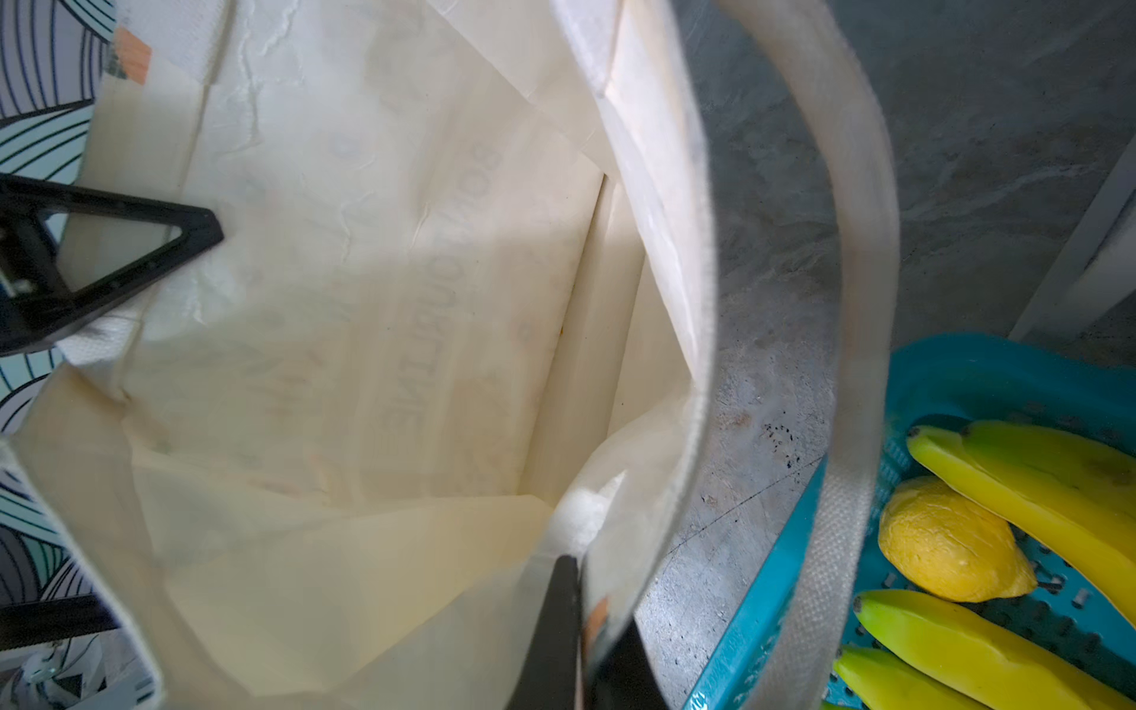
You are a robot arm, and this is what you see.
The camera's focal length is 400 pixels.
### What is the distance between the camera and the wrinkled yellow fruit seen at (948, 543)? Tell me briefly.
The camera is 19.2 cm from the wrinkled yellow fruit seen at (948, 543).

### What is the distance between the camera and the teal basket seen at (960, 378)? Tell me briefly.
The camera is 17.1 cm from the teal basket seen at (960, 378).

### Determine whether the wrinkled yellow fruit seen at (948, 543) is narrower than 10 cm. Yes or no?
yes

